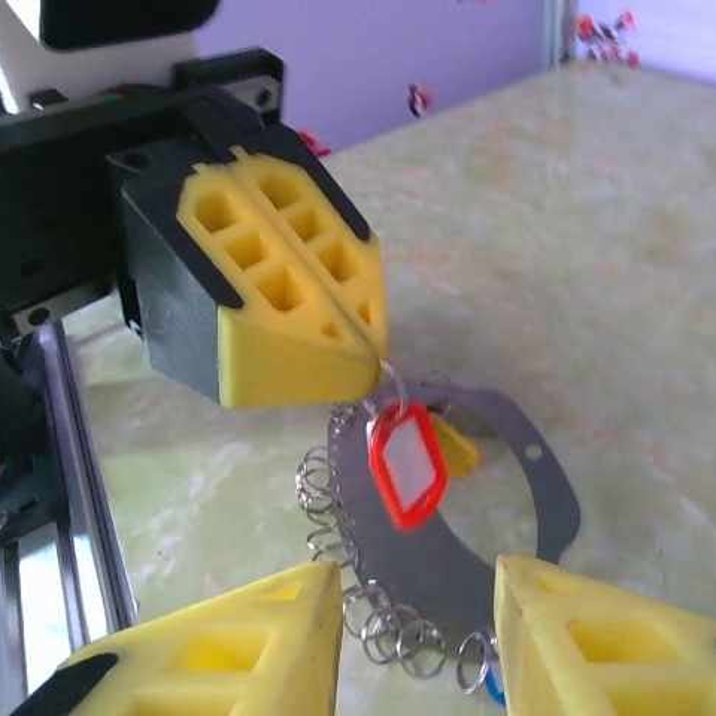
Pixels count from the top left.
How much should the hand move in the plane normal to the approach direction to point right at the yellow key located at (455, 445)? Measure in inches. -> 1.0 to the right and 4.5 down
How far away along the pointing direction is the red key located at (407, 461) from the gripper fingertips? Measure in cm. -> 5.5
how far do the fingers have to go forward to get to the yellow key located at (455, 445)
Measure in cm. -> 21.4
